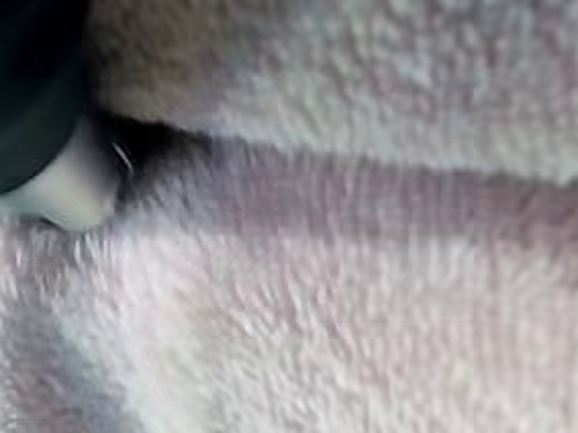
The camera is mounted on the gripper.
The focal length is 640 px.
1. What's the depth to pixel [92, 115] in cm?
8.8 cm
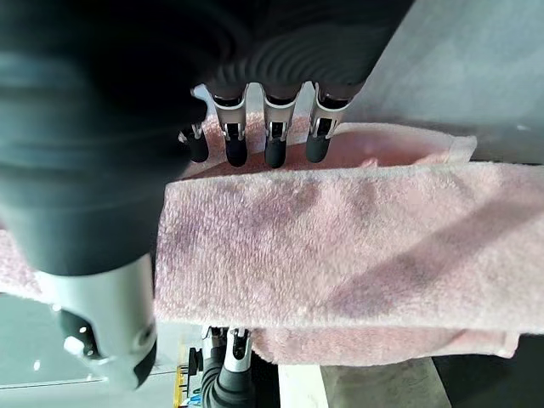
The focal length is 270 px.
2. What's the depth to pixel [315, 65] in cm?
7.8 cm
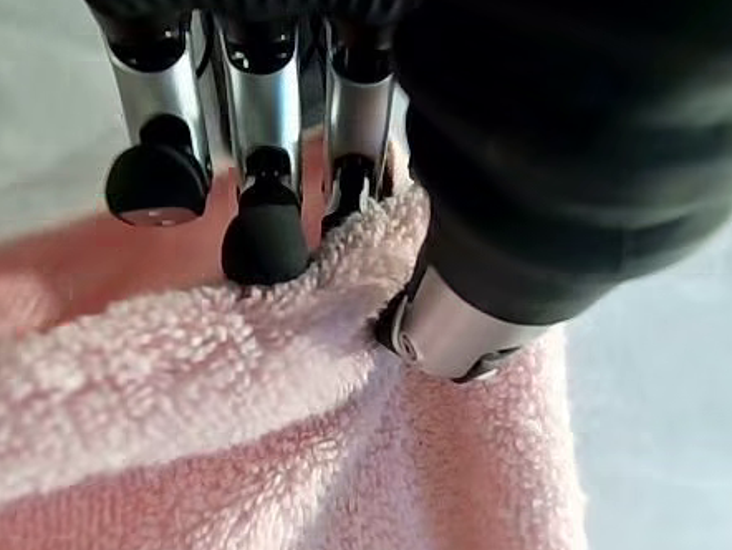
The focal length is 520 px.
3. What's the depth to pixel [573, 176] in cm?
5.6 cm
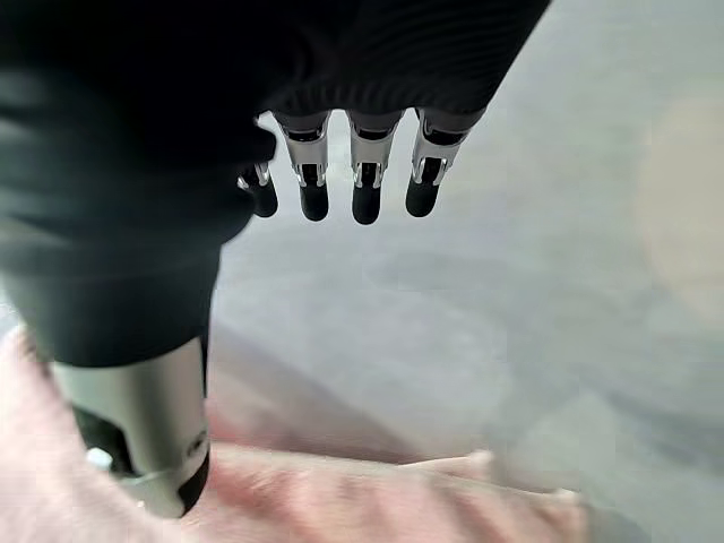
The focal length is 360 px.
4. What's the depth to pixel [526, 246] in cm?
27.1 cm
